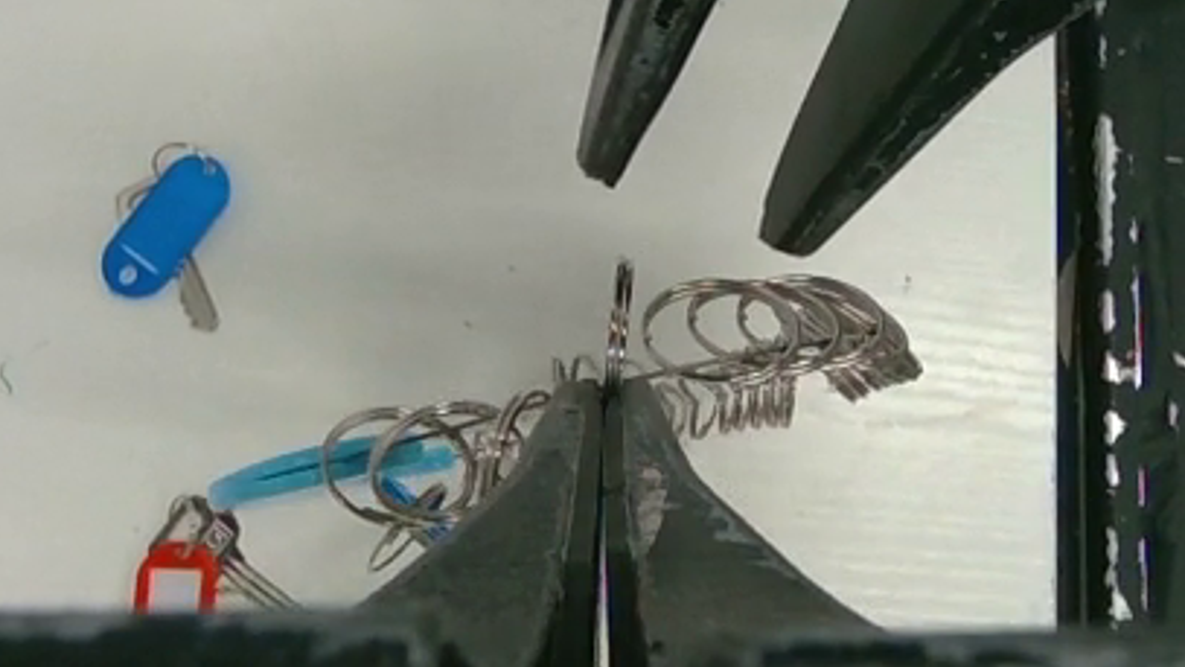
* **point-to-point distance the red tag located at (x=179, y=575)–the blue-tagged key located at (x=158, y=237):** 3.8 in.
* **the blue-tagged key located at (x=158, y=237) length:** 1.9 in.
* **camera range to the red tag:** 12.2 in.
